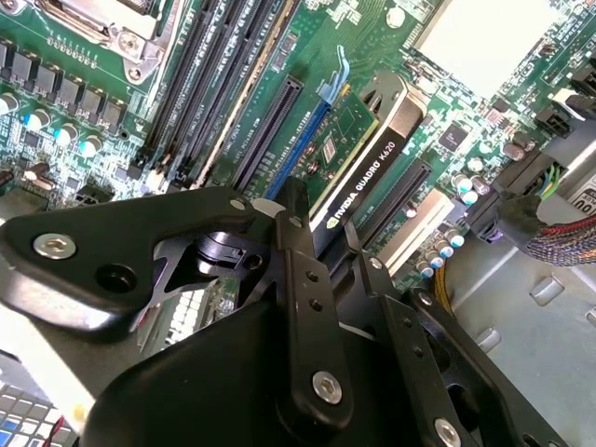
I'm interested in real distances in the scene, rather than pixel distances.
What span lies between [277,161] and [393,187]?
0.219 ft

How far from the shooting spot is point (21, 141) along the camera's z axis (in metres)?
0.188

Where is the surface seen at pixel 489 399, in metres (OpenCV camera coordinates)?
(0.046, 0.042, 0.087)

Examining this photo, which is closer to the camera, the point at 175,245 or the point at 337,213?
the point at 175,245

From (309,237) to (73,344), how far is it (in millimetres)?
69

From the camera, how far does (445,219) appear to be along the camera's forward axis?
0.213 m

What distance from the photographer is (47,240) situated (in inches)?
2.58

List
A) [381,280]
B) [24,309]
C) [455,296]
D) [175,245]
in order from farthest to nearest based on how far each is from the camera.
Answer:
1. [455,296]
2. [381,280]
3. [175,245]
4. [24,309]

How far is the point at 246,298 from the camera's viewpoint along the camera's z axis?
0.111 metres

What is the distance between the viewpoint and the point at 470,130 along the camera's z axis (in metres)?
0.192

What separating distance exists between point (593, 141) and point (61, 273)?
0.749ft

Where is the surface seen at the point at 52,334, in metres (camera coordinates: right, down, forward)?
(-0.041, 0.019, 0.061)

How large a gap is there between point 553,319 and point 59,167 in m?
0.255

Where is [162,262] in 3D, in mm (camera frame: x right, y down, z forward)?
(-35, 10, 95)

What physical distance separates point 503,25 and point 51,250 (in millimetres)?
193

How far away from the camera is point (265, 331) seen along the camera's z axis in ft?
0.258

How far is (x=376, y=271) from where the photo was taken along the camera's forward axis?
0.123 metres

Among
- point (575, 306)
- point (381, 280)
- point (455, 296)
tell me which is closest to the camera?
point (381, 280)

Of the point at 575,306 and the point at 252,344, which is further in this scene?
the point at 575,306

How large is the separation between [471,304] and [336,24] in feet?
0.538

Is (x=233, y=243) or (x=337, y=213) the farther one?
(x=337, y=213)

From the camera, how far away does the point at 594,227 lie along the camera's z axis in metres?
0.134

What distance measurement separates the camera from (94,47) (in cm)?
16.7
